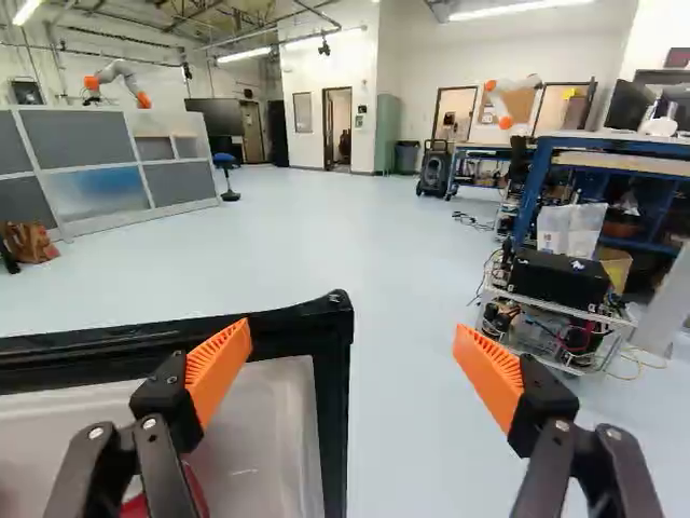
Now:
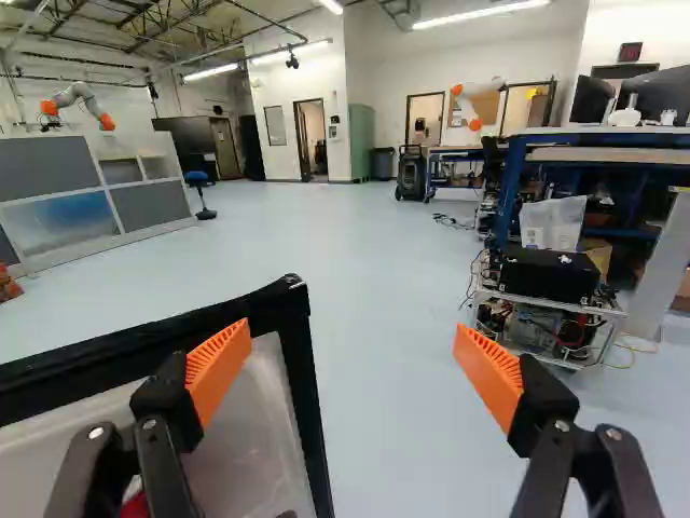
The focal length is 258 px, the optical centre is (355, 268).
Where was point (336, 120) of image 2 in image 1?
[364, 110]
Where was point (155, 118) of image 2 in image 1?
[188, 98]
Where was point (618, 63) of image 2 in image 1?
[664, 68]
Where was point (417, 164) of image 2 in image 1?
[442, 160]
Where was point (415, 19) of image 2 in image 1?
[453, 10]
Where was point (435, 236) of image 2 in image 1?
[452, 235]
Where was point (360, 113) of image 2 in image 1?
[388, 104]
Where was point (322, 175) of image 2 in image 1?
[345, 165]
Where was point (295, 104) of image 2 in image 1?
[324, 91]
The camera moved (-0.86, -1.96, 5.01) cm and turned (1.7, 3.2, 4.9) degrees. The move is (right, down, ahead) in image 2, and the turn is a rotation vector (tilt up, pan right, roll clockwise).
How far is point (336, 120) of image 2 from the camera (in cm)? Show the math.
Same point in image 1: (364, 110)
Lens distortion: small
With the camera's turn undone = (364, 110) rotated by (-1.7, -3.2, -4.9) degrees = (337, 121)
Disparity in x = 337 − 336 = 1 px, too small to triangulate
Depth ≈ 685.6 cm
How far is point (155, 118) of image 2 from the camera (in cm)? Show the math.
Same point in image 1: (188, 98)
Lens distortion: small
With the camera's turn undone = (188, 98) rotated by (-1.7, -3.2, -4.9) degrees = (156, 118)
Disparity in x = 156 − 155 = 1 px, too small to triangulate
Depth ≈ 749.6 cm
